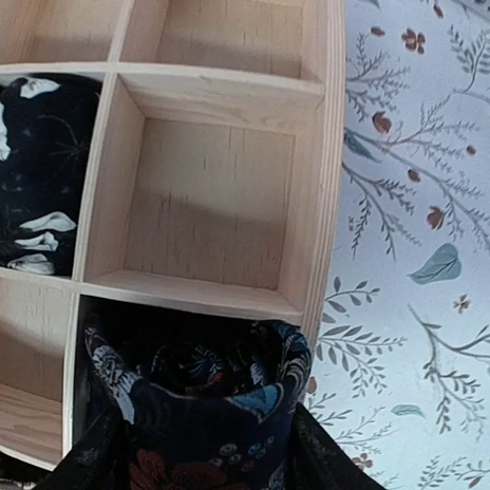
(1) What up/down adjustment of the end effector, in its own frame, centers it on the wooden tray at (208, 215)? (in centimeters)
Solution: Move the gripper 2.6 cm up.
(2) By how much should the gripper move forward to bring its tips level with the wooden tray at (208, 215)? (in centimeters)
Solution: The wooden tray at (208, 215) is 8.7 cm ahead.
